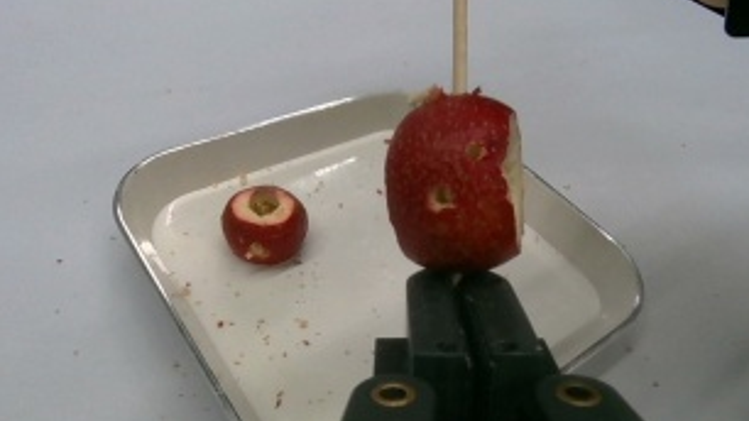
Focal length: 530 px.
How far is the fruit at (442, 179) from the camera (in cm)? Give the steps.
Real size: about 2.3 cm
Edges: (385, 179), (522, 179)
Apparent size = 522 - 385 = 137 px
Distance from the camera = focal length * real size / apparent size = 530 * 2.3 / 137 = 8.9 cm
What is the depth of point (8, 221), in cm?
19.1
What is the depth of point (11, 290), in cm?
17.3
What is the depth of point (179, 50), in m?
0.278
